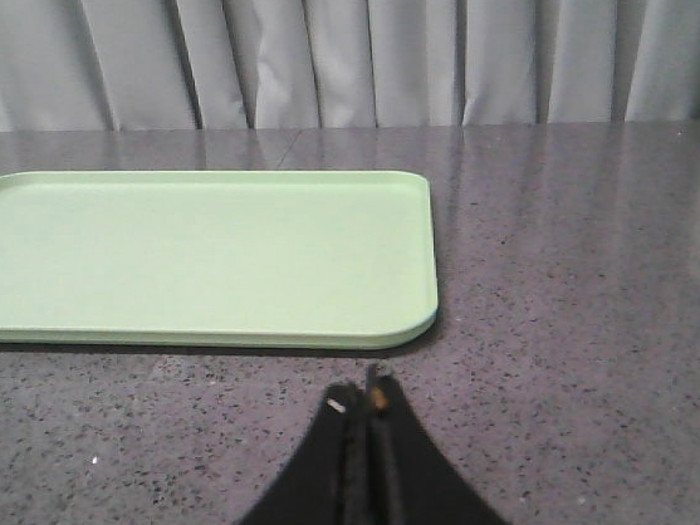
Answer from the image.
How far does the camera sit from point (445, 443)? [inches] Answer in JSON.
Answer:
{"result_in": 9.3}
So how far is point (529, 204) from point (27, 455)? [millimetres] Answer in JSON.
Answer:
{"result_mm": 367}
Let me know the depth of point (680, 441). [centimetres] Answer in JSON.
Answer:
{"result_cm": 23.4}
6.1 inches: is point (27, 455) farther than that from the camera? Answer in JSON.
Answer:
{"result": true}
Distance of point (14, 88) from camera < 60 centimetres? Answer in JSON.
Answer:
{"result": false}
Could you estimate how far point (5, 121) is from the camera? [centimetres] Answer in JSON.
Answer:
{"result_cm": 77.3}
